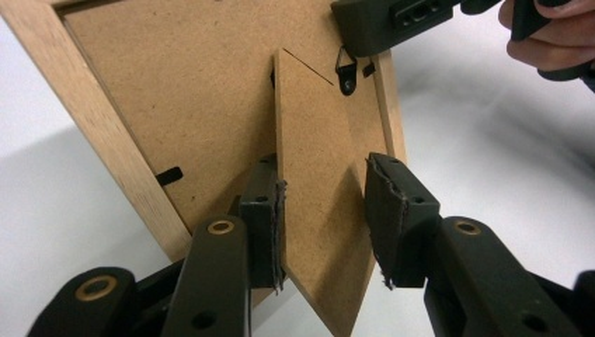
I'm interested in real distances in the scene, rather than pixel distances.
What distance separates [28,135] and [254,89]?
0.427 feet

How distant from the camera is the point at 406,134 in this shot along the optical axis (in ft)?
0.668

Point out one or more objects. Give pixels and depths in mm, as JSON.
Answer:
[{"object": "hinged stand", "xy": [319, 211], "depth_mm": 96}]

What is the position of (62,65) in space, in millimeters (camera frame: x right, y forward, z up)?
(-58, 74, 25)

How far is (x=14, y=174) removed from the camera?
0.144 metres

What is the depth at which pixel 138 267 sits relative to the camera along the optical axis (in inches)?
5.31

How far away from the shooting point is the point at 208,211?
10.7 cm

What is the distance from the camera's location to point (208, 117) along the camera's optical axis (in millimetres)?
102

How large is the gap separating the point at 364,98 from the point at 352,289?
8.7 cm

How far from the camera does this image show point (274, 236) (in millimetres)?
71

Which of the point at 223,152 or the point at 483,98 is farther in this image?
the point at 483,98

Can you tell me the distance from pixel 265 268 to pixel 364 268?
0.126ft

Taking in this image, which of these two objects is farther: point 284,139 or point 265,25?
point 265,25

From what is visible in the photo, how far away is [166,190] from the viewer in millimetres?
96

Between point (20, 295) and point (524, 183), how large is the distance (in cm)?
27.8

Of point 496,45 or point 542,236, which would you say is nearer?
point 542,236

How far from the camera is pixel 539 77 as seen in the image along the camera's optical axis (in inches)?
10.46

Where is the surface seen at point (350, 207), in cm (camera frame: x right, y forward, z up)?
(1.7, 9.7, -1.2)
